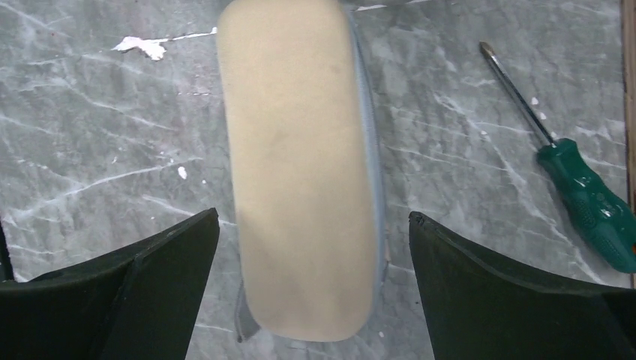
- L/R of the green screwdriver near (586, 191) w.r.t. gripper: Right.
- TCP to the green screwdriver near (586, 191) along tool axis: 3.2cm.
